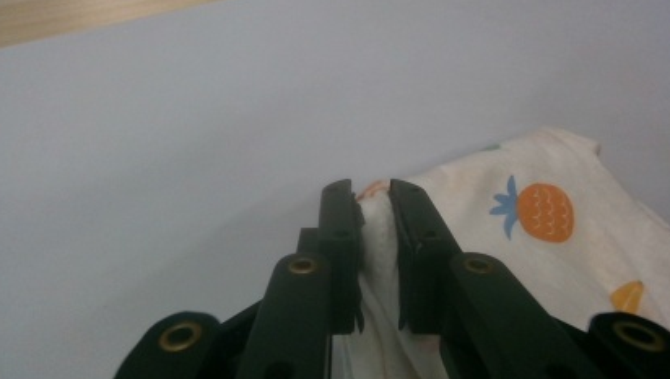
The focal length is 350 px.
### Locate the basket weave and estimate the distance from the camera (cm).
Can't see any basket weave

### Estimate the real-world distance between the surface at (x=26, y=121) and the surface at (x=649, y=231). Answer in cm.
25.9 cm

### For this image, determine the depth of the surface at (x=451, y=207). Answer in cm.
12.5 cm

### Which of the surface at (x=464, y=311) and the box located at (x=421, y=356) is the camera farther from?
Not in the image

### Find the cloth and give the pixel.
(x=553, y=238)

